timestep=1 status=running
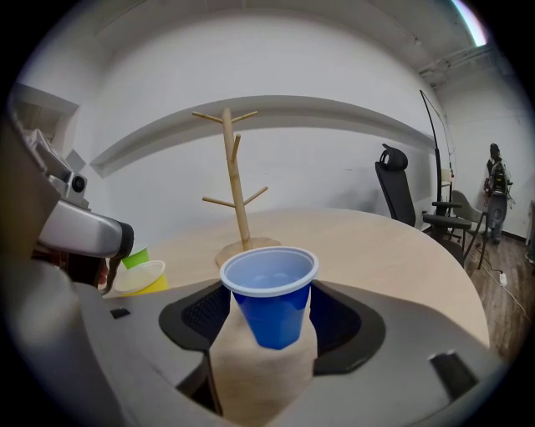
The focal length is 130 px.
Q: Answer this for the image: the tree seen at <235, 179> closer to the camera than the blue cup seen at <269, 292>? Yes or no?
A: No.
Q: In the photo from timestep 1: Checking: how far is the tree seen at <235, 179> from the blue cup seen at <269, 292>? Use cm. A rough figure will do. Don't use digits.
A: Twenty-three centimetres.
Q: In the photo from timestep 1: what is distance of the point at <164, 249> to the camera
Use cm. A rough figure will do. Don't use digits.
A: Thirty-nine centimetres.
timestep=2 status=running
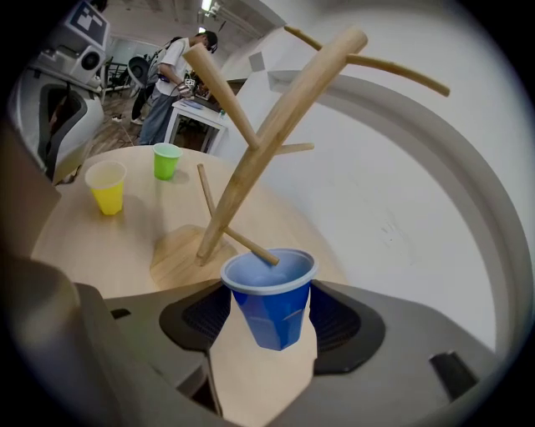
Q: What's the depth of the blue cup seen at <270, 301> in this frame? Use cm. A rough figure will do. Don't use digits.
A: Seven centimetres.
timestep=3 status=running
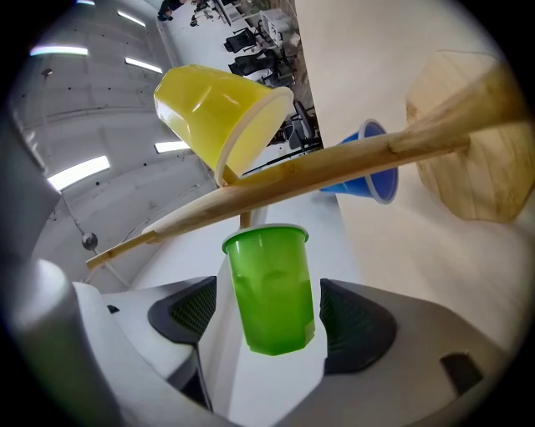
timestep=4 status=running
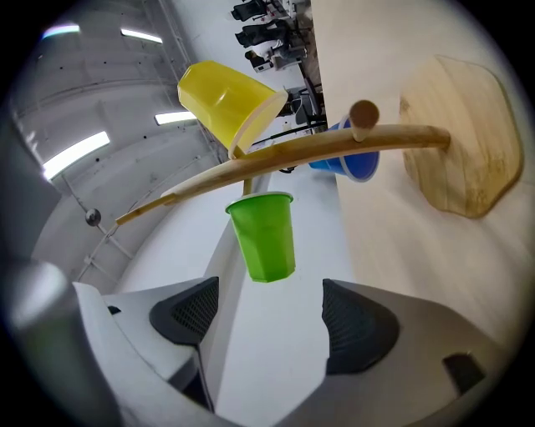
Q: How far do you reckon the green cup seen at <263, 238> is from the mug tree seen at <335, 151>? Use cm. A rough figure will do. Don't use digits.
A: Nine centimetres.
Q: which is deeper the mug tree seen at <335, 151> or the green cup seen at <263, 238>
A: The green cup.
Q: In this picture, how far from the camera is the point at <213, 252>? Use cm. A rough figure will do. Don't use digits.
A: Seventy-two centimetres.
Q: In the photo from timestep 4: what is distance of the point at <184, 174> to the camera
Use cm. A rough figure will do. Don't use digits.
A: Two hundred thirty-three centimetres.
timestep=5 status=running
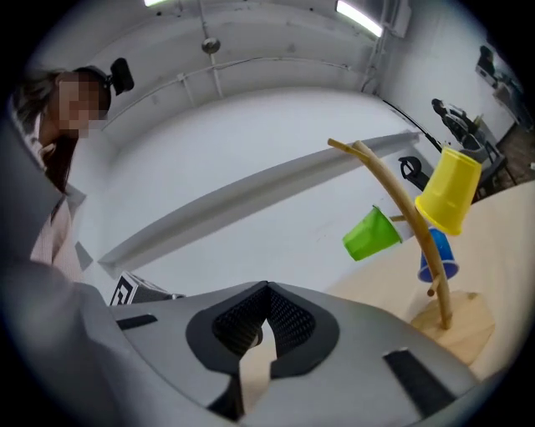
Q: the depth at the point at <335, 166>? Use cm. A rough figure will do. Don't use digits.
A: Ninety-five centimetres.
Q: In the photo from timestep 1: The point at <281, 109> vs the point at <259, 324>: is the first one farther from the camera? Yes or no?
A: Yes.
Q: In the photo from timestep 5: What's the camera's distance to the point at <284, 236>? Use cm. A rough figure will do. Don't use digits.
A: Seventy-three centimetres.
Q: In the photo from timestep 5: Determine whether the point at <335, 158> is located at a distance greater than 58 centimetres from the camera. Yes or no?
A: Yes.
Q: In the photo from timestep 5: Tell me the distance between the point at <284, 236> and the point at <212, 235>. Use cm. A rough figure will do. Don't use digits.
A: Forty-five centimetres.
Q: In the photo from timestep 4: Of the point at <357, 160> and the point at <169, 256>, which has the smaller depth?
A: The point at <357, 160>.
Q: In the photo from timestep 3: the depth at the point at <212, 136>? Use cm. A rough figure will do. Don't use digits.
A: Six centimetres.
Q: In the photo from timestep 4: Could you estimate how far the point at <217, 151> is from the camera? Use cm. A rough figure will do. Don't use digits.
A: Three hundred forty centimetres.
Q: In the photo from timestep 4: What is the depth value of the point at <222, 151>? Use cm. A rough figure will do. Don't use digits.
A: Three hundred sixty-six centimetres.
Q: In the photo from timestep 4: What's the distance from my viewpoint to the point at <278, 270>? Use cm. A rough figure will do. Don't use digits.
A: Ten centimetres.
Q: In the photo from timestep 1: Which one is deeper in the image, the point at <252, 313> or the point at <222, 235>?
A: The point at <222, 235>.
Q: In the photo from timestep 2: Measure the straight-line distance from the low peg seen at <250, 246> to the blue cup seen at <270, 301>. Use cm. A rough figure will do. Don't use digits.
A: Six centimetres.
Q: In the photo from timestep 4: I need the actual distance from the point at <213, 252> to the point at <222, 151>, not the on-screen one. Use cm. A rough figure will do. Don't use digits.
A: Three hundred eighty-eight centimetres.
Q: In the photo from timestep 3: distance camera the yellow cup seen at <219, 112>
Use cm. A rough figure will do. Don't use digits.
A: Five centimetres.
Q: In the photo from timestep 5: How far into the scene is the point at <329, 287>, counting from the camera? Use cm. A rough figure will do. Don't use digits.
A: Fifty-nine centimetres.
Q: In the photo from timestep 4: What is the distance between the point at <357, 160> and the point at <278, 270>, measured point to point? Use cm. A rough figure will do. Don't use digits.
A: Thirteen centimetres.
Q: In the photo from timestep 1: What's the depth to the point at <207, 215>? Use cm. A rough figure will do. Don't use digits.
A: Eighty-six centimetres.
